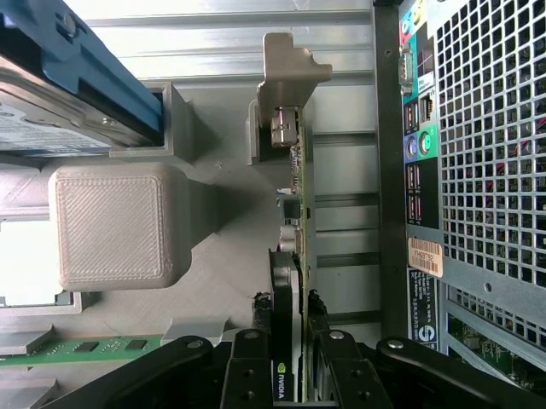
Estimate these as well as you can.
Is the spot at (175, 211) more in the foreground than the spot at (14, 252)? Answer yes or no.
Yes

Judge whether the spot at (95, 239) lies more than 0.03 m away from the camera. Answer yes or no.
Yes

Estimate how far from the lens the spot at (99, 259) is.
0.074 m

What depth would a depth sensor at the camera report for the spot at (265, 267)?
0.217 m

